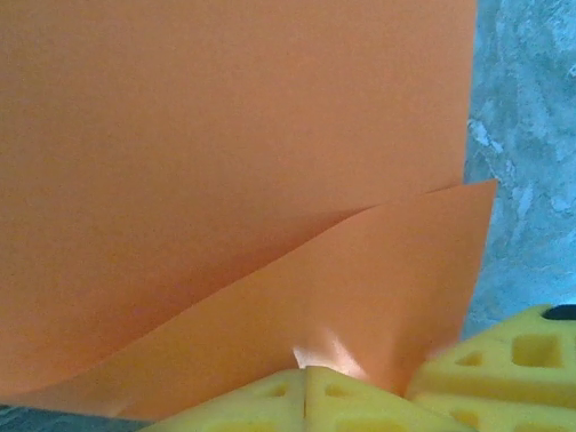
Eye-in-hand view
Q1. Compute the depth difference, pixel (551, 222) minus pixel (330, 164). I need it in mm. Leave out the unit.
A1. 52

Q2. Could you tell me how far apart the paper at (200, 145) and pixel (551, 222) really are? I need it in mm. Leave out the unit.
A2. 112

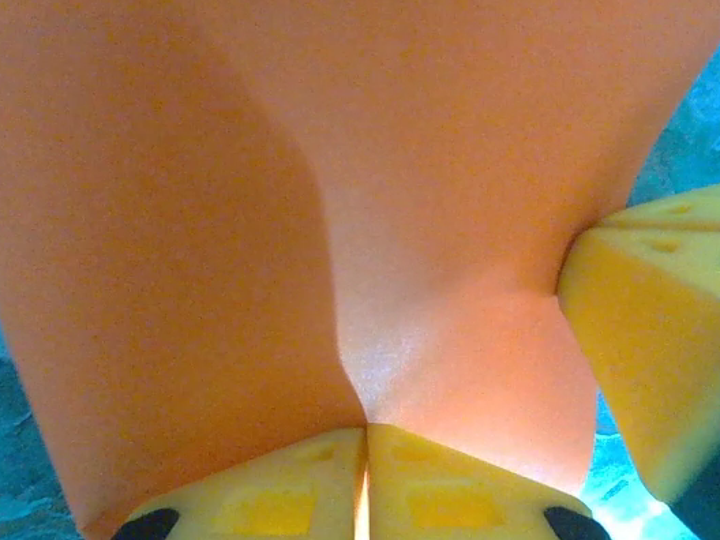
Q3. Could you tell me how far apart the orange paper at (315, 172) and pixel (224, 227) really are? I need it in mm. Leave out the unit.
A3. 13

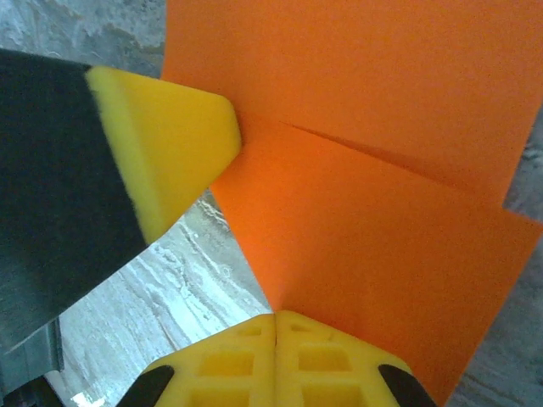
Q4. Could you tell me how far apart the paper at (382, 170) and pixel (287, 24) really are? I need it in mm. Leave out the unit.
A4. 41

